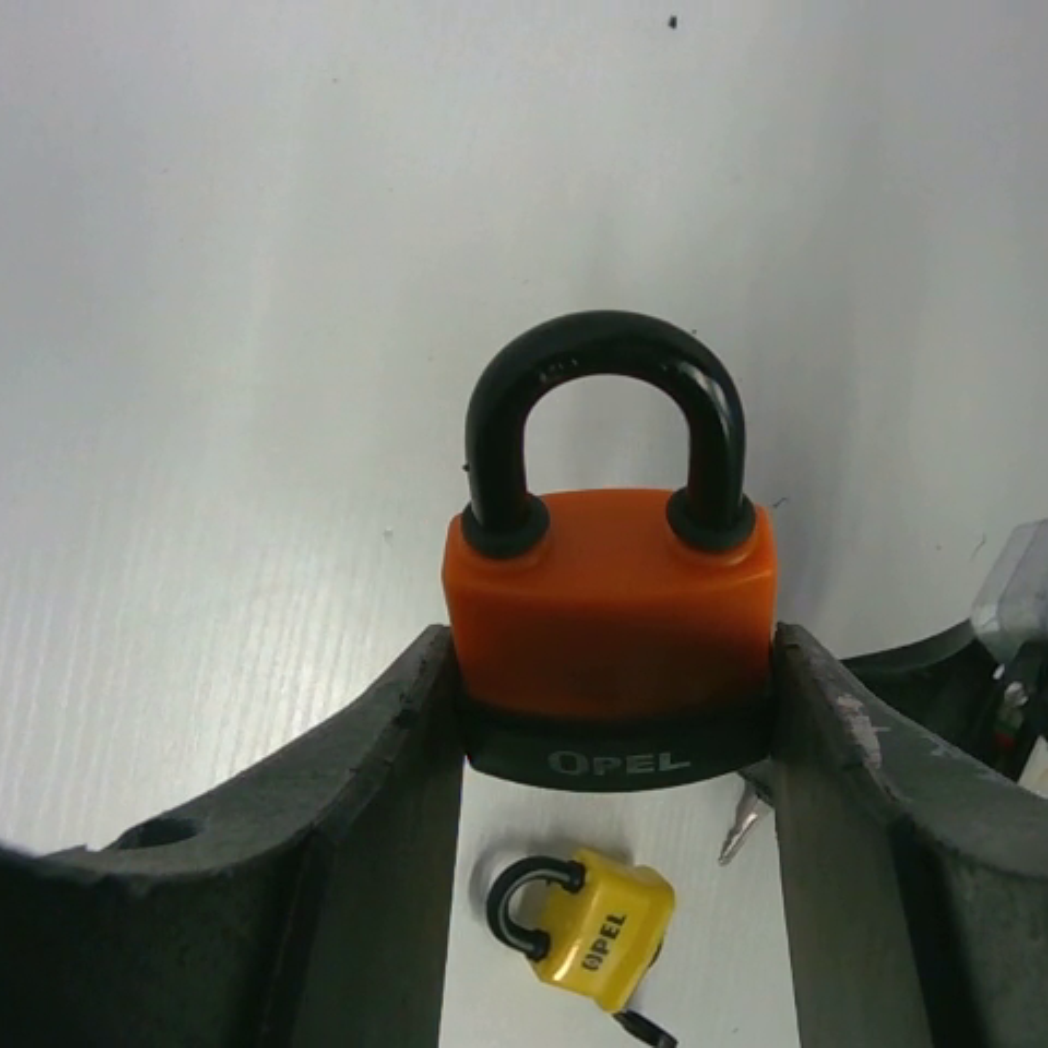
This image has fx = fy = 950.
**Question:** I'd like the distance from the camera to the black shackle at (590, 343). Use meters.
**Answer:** 0.105 m

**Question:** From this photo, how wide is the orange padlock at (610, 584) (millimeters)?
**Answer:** 43 mm

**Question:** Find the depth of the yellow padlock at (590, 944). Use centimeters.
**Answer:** 32.4 cm

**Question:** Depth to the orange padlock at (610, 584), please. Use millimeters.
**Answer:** 121 mm

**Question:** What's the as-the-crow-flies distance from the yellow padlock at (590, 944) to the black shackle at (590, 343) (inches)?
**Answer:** 10.8 in

